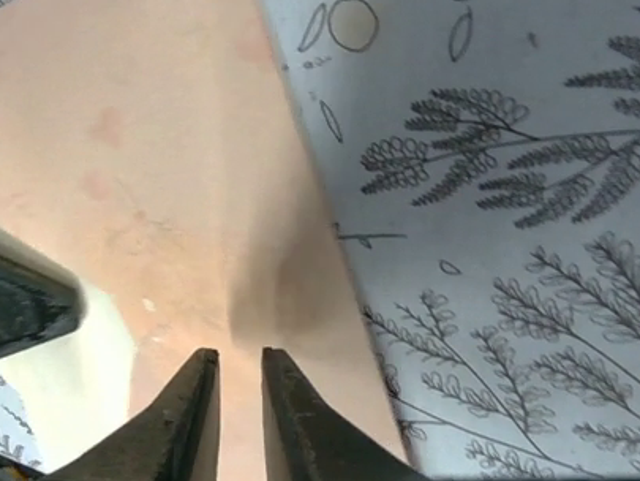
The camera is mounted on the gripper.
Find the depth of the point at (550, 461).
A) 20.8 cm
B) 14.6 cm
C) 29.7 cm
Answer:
B)
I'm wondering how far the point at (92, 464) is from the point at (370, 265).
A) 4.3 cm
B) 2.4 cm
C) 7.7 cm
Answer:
C)
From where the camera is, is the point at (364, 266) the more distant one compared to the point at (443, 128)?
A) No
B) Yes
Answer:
B)
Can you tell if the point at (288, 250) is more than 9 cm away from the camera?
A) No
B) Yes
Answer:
B)
